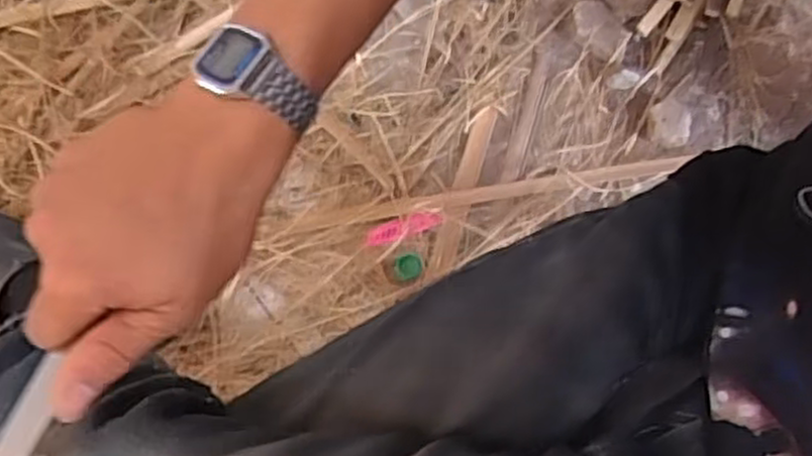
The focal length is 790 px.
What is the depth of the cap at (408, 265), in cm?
90.5
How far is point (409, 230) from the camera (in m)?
0.90
